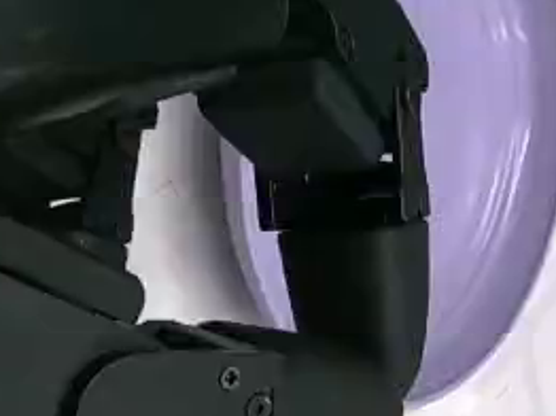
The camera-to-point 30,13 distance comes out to 0.064m.
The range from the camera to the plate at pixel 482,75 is 0.348m.
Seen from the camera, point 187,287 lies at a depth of 0.260m.
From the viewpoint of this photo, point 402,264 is 0.123m away.
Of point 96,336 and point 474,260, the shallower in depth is point 96,336.
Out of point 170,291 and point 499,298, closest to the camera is point 170,291.
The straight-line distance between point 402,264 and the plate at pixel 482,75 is 0.243m.
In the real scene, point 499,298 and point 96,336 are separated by 0.289m, point to point.
